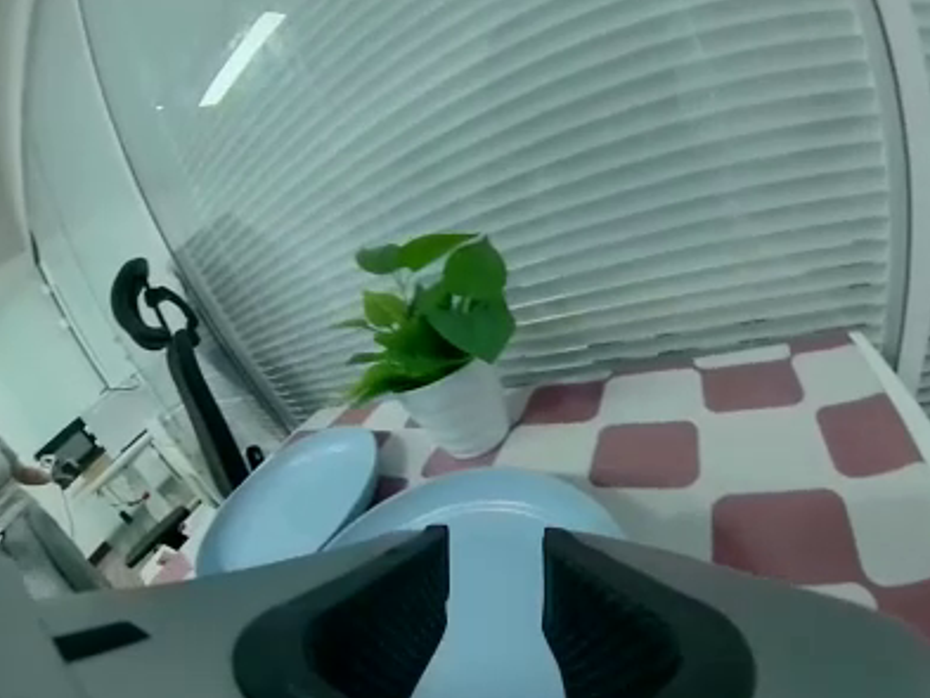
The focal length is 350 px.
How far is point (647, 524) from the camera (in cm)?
21.0
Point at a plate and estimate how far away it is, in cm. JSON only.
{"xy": [311, 488], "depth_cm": 39.0}
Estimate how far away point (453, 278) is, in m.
0.299
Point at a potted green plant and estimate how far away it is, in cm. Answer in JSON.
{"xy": [443, 330], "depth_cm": 23.3}
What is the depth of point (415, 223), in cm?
39.5
